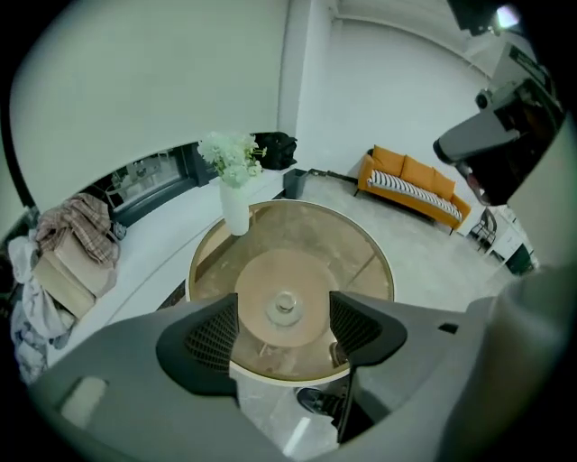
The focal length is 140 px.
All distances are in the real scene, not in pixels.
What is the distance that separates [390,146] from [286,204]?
221.9 cm

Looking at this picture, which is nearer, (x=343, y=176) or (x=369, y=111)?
(x=369, y=111)

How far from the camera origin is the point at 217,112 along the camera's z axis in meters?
0.61

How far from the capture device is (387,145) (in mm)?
1633

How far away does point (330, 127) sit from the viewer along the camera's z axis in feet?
5.87

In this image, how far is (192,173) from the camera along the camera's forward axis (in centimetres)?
73.3

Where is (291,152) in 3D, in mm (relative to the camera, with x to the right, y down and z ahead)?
(42, -669, 1121)

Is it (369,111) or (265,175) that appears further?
(369,111)

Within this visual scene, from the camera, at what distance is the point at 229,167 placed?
8.72 inches

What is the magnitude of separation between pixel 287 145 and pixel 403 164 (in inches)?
69.34

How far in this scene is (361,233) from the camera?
1.627ft

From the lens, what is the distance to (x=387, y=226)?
1317mm

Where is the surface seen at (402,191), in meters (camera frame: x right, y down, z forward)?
(1.424, -0.451, 1.359)

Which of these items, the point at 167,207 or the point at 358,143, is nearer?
the point at 167,207

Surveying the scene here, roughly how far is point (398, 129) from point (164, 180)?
111.85 inches

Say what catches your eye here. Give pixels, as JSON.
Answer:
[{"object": "small container", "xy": [286, 309]}]

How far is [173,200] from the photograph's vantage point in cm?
65.3

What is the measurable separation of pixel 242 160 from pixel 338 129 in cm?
225.8
